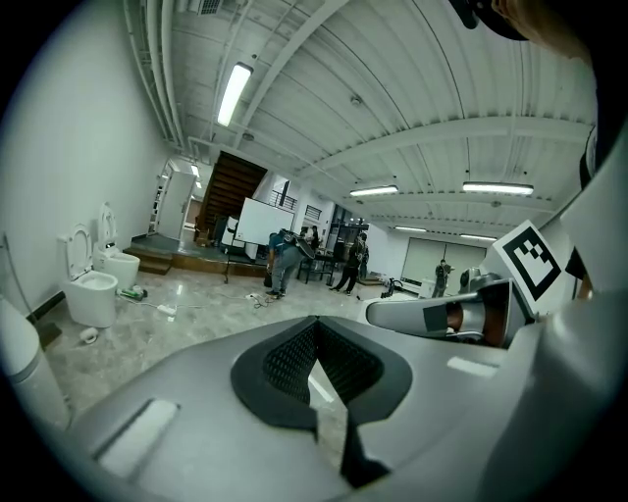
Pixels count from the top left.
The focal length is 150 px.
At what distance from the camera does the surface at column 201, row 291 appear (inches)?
72.3 inches.
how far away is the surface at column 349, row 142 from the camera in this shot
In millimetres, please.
2125 millimetres.
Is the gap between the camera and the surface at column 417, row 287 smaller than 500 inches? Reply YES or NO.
YES.
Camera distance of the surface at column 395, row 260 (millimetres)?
5314 millimetres.
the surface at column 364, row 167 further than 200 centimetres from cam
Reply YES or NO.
YES.
